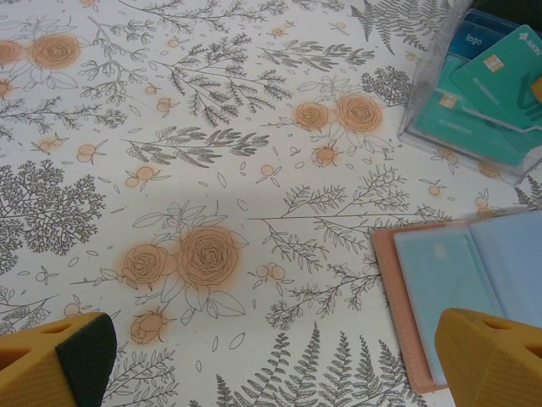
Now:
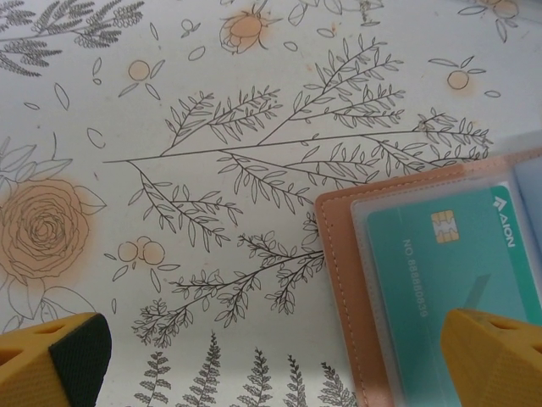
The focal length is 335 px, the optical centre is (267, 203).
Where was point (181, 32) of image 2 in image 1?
[290, 153]
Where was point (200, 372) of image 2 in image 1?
[308, 346]
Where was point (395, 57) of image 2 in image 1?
[402, 176]
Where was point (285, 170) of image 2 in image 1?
[351, 230]
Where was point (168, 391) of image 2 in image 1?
[288, 358]
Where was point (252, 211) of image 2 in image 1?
[334, 251]
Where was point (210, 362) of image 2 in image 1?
[314, 339]
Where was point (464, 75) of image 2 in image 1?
[436, 188]
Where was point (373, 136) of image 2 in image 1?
[395, 215]
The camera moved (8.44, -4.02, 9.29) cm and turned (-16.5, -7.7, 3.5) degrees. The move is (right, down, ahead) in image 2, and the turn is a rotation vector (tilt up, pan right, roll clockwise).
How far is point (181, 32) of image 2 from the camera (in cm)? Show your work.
Match in image 1: (290, 153)
Lens distortion: small
Without the rotation = (290, 153) rotated by (16.5, 7.7, -3.5) degrees = (334, 42)
Disparity in x = 334 - 181 = 153 px
Pixels from centre = 334 - 267 = 67 px
Depth = (focal length * move right - pixels from centre * move ahead) / disparity = (335 * 8.44 - 67 * 9.29) / 153 = (2827.4 - 622.43) / 153 = 2204.97 / 153 = 14.4 cm
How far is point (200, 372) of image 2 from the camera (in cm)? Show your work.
Match in image 1: (308, 346)
Lens distortion: small
Without the rotation = (308, 346) rotated by (16.5, 7.7, -3.5) degrees = (356, 240)
Disparity in x = 356 - 200 = 156 px
Pixels from centre = 356 - 267 = 89 px
Depth = (focal length * move right - pixels from centre * move ahead) / disparity = (335 * 8.44 - 89 * 9.29) / 156 = (2827.4 - 826.81) / 156 = 2000.59 / 156 = 12.8 cm
